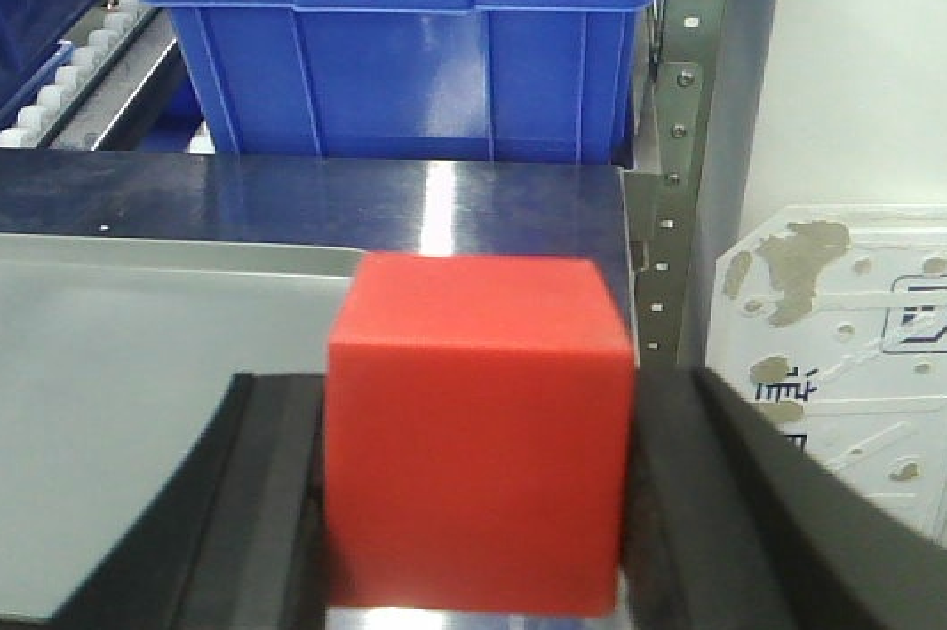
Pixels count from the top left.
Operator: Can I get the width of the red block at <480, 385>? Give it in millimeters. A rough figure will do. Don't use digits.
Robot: thirty-three millimetres
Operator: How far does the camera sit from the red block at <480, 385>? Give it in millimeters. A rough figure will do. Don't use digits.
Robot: ninety-one millimetres
